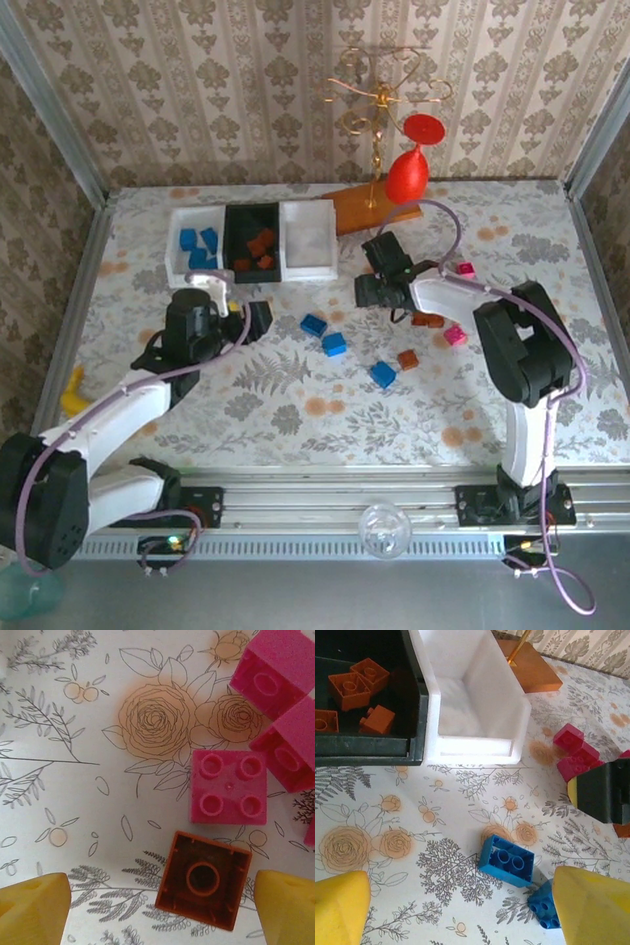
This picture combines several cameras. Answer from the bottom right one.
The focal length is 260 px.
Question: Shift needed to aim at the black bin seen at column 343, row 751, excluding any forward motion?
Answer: Left: 9.7 centimeters, up: 0.7 centimeters.

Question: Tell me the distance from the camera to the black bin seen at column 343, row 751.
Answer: 21.3 centimeters.

